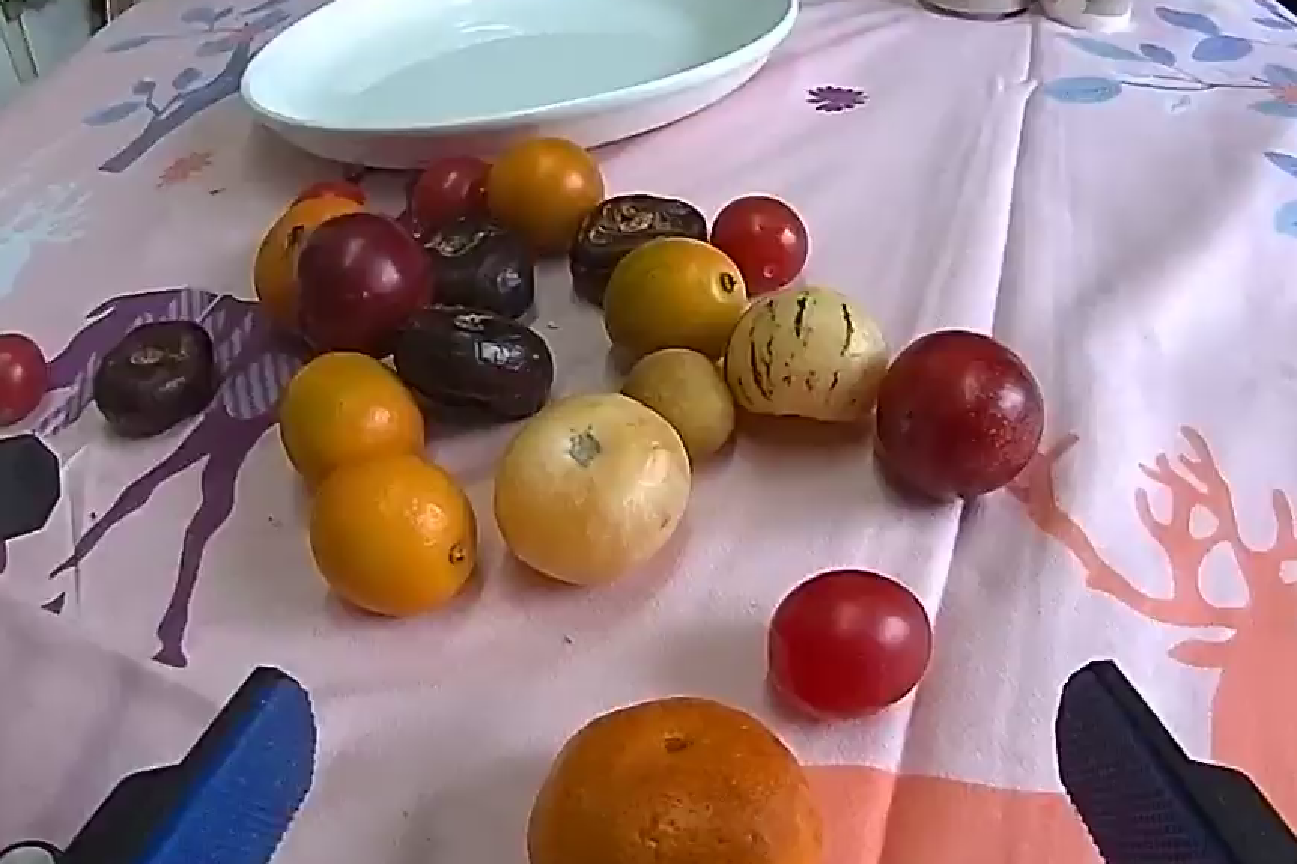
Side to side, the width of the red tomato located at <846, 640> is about 31 mm.
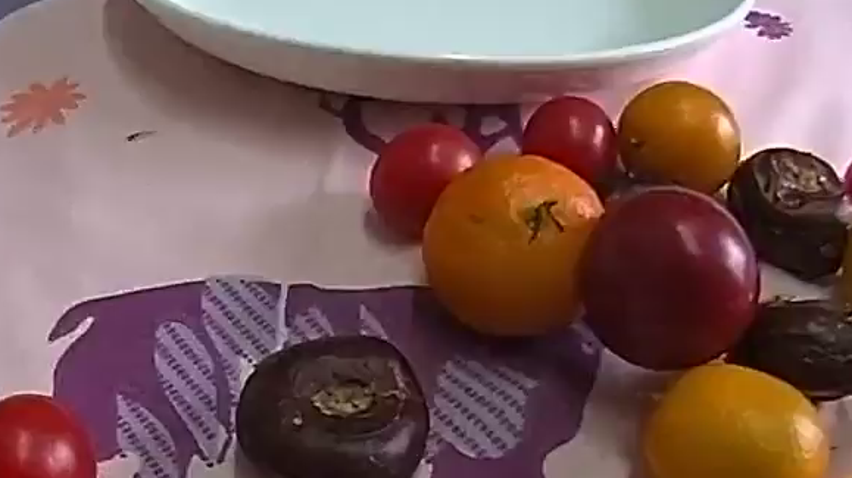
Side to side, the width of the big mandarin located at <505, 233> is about 37 mm.
